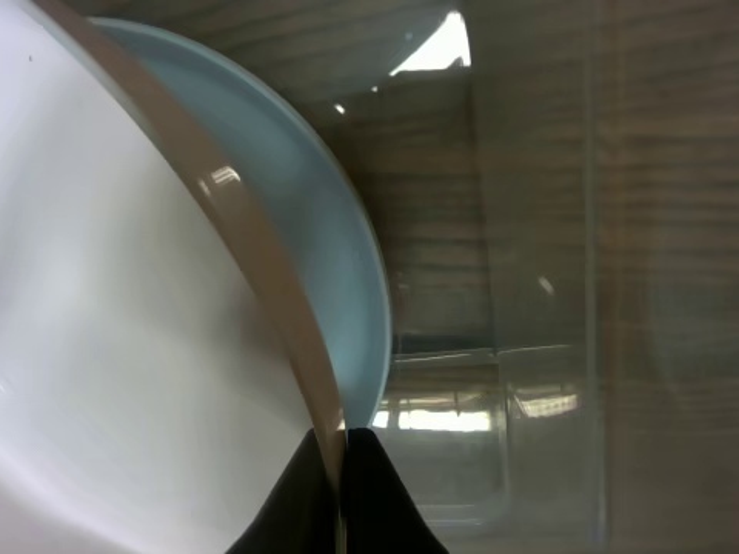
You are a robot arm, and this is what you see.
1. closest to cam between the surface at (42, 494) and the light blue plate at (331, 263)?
The surface at (42, 494).
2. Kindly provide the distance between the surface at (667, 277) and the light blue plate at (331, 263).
Approx. 11.3 centimetres.
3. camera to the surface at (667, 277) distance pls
Approx. 17.3 centimetres.
